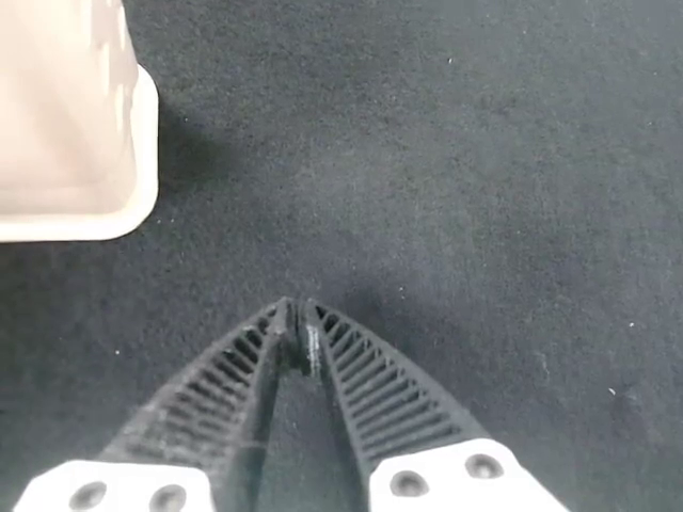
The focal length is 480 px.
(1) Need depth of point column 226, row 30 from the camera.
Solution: about 19 cm
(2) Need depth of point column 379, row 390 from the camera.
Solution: about 10 cm
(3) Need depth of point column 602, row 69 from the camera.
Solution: about 23 cm
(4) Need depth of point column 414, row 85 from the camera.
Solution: about 20 cm
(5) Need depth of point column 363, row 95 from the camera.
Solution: about 20 cm
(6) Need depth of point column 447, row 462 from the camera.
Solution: about 8 cm
